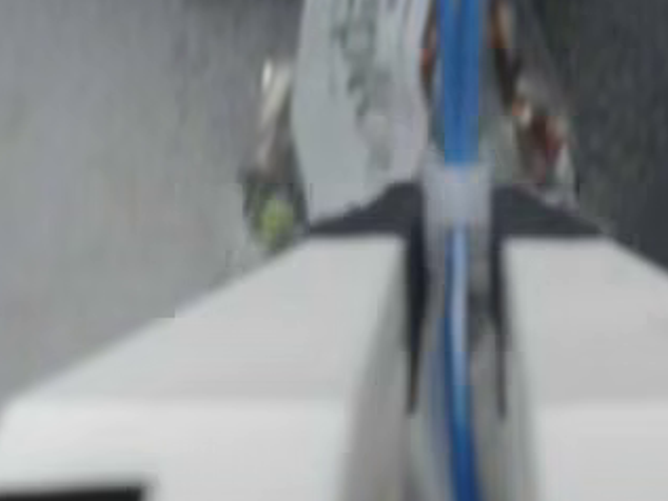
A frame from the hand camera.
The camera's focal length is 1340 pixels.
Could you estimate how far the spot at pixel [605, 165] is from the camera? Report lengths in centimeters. ~30.3 cm.
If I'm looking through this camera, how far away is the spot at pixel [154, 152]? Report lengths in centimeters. ~30.1 cm.
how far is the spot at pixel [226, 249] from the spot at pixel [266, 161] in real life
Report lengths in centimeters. ~2.1 cm.
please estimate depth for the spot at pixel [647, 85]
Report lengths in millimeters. ~308 mm.
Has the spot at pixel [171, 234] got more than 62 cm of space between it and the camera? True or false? False.
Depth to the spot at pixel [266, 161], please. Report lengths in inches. ~11.7 in.
